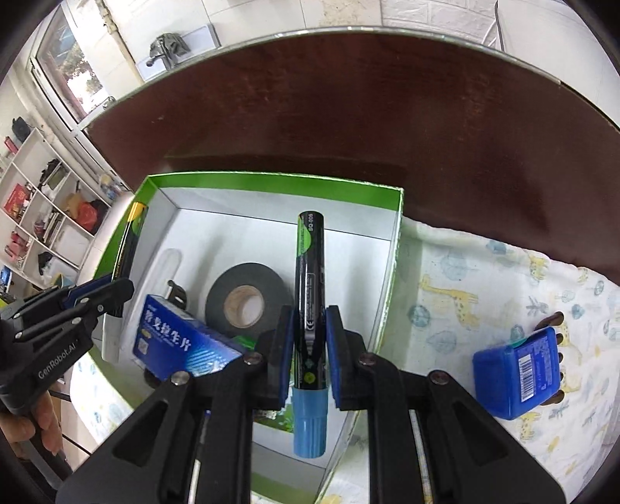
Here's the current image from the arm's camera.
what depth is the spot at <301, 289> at Estimated at 12.2 cm.
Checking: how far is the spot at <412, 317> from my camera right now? Somewhere near 17.2 cm.
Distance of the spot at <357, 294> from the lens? About 18.8 cm.
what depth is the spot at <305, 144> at Approximately 15.4 cm.
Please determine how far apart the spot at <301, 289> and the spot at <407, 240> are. It comes to 12.2 cm.
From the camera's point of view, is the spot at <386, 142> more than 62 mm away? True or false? true
